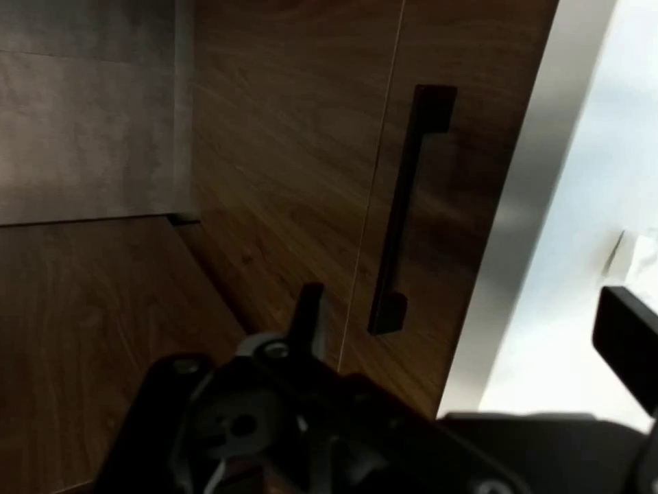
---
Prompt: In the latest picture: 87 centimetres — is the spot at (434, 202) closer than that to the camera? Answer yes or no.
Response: yes

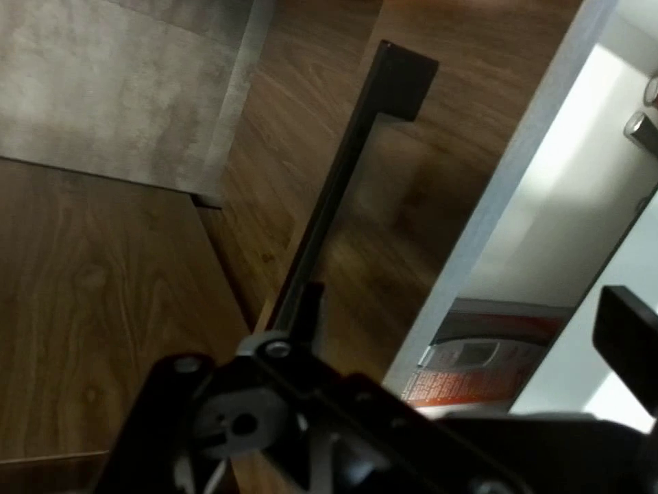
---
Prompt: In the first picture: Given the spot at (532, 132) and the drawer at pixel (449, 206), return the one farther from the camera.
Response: the drawer at pixel (449, 206)

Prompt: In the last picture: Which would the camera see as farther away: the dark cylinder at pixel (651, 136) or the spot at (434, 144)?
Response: the dark cylinder at pixel (651, 136)

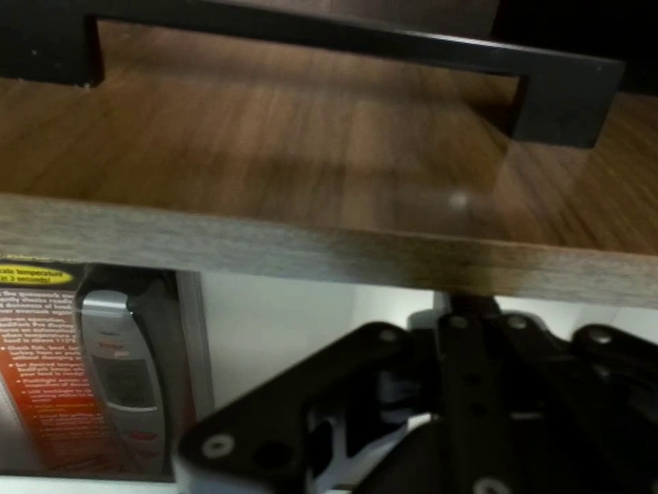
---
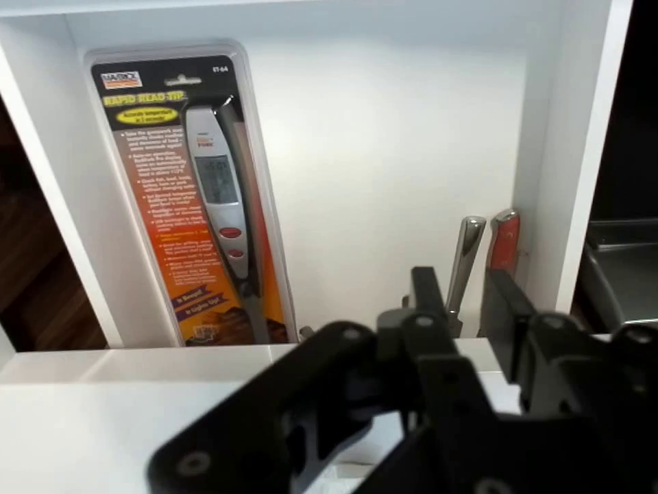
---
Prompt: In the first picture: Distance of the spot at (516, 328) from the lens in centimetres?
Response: 34 centimetres

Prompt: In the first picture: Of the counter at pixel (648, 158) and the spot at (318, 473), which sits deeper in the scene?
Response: the counter at pixel (648, 158)

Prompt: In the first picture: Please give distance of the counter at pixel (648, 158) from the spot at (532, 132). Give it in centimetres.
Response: 10 centimetres

